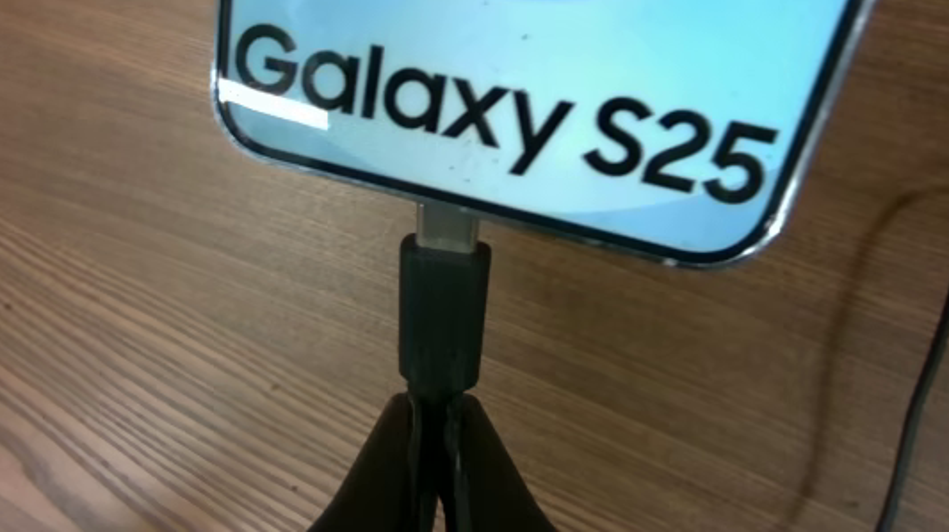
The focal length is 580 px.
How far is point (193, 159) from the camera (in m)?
0.356
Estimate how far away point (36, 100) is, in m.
0.400
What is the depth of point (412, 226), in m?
0.311
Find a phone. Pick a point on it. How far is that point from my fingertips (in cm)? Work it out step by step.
Where the fingertips would meet: at (434, 422), depth ~ 9.5 cm
Phone: at (551, 59), depth ~ 6.5 cm
Ahead = object depth - fingertip depth = 6.5 - 9.5 = -3.0 cm
Right of the fingertips ~ 1.3 cm
Down from the fingertips ~ -5.2 cm
Distance = sqrt(ahead**2 + right**2 + down**2) = sqrt((-3.0)**2 + 1.3**2 + (-5.2)**2) = 6.1 cm
